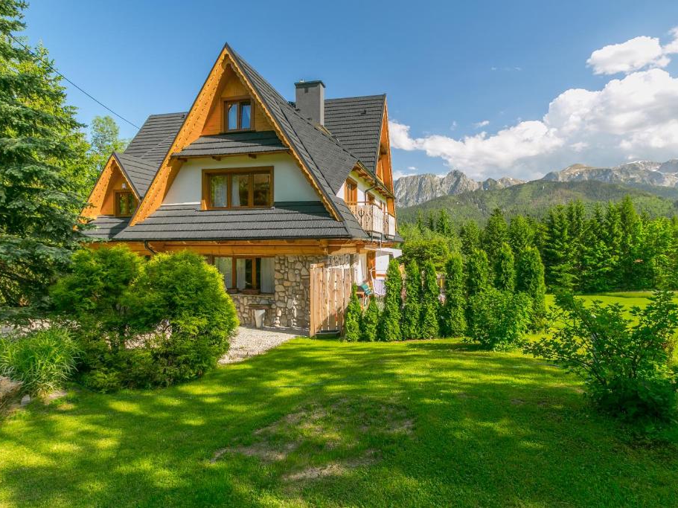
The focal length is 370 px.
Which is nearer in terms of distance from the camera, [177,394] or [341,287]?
[177,394]

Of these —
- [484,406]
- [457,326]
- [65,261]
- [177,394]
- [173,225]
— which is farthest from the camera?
[173,225]

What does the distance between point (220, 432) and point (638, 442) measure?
5.32 metres

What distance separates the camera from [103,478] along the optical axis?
14.5ft

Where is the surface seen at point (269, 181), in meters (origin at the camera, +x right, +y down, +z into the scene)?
(-2.79, -2.90, 14.79)

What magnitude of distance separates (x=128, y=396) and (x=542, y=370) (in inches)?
316

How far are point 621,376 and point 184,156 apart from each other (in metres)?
15.0

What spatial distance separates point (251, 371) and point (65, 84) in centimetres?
2768

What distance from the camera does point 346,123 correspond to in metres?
22.3

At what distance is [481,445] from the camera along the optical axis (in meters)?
4.31

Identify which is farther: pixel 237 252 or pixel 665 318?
pixel 237 252

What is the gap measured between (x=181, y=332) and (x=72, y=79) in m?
15.4

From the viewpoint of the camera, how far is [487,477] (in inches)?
148

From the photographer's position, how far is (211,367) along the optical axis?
8324 millimetres

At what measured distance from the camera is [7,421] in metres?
6.00

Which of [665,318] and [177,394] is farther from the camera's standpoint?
[177,394]

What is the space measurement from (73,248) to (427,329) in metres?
11.0

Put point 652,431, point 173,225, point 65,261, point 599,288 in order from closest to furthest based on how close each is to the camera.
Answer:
point 652,431
point 65,261
point 173,225
point 599,288

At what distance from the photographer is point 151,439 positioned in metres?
5.33

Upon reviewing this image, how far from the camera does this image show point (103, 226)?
16.4 m

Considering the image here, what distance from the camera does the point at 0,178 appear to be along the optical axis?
994 centimetres

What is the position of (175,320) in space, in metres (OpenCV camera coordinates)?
(-3.39, 1.39, 7.71)

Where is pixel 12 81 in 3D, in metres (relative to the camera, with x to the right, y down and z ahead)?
(-8.04, -4.26, 9.24)
